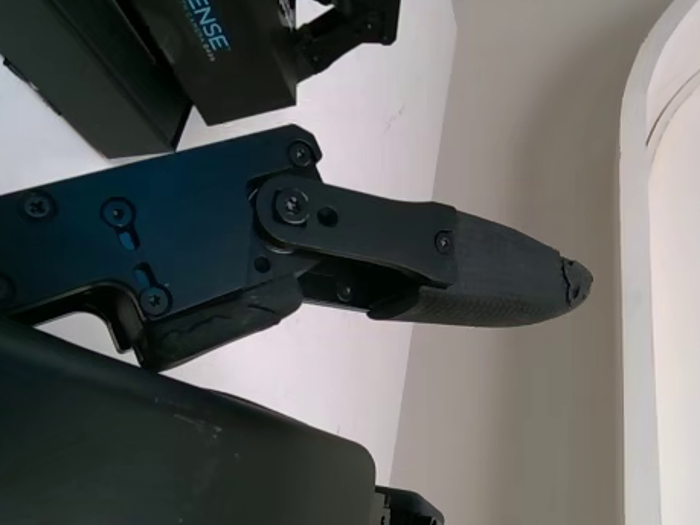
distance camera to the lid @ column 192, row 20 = 211 mm
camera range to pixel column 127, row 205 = 82 mm
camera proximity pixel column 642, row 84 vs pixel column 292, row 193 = pixel column 292, row 193
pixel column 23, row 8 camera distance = 193 mm
